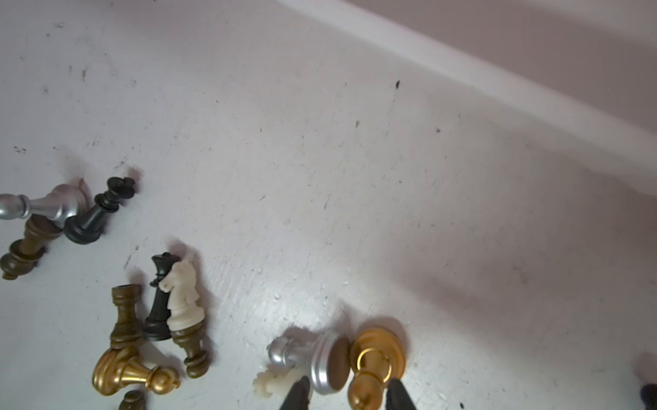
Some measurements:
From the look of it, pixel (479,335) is thirteen centimetres from the camera.
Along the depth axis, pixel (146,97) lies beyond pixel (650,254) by eight centimetres.
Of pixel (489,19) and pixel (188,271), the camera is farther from pixel (188,271).
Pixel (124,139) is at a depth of twenty centimetres.
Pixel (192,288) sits eighteen centimetres from the camera.
